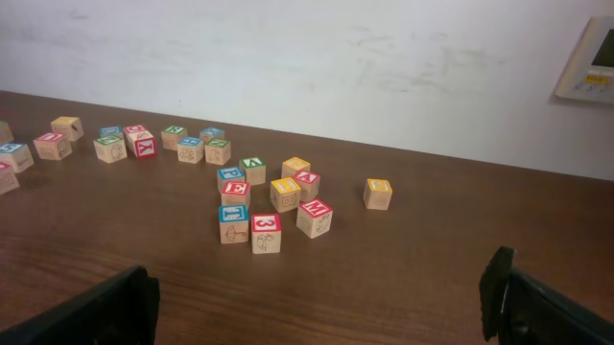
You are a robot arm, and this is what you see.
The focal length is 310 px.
### Range to the pale wall at column 307, row 57?
(a) 56.3 cm (b) 285.5 cm (c) 96.7 cm (d) 166.2 cm
a

### What's the camera depth reading for the spot at pixel column 324, row 311?
(a) 56.9 cm (b) 28.0 cm (c) 115.4 cm
b

### Which has the larger distance to the camera, the spot at pixel column 229, row 240 or the spot at pixel column 117, row 174?
(a) the spot at pixel column 229, row 240 (b) the spot at pixel column 117, row 174
b

